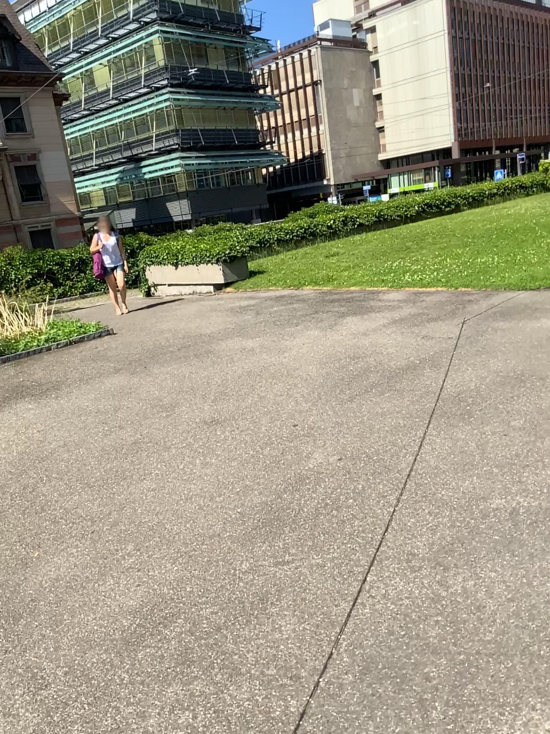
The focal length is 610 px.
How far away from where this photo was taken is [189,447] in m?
3.81

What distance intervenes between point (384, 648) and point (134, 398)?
3.39m

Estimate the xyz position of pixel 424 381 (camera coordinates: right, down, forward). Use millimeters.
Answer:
(1065, 159, 4312)

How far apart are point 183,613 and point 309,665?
565 mm

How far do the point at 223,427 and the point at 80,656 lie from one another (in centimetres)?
205

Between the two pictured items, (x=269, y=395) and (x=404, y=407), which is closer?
(x=404, y=407)

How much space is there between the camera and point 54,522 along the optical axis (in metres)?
3.12

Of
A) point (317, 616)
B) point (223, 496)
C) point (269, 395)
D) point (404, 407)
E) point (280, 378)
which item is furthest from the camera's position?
point (280, 378)

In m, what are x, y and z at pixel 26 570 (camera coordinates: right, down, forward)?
(-1.11, 0.94, 2.72)

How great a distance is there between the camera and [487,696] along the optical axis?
1679 mm

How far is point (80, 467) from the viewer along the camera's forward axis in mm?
3746

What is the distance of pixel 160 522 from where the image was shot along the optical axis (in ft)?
9.66

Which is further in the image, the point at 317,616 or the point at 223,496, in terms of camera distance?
the point at 223,496

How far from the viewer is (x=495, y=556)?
7.48 ft

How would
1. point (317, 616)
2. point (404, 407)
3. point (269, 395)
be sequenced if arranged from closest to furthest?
point (317, 616)
point (404, 407)
point (269, 395)

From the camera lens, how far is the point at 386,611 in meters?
2.08

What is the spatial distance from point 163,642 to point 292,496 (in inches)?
41.2

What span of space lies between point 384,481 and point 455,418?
2.79ft

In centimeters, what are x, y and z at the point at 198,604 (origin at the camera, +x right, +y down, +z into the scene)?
(-28, 92, 228)

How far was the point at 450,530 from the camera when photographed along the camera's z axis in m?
2.49

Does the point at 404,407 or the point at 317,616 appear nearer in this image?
the point at 317,616

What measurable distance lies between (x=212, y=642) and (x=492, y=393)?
256 centimetres

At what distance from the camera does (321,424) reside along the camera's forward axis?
384cm
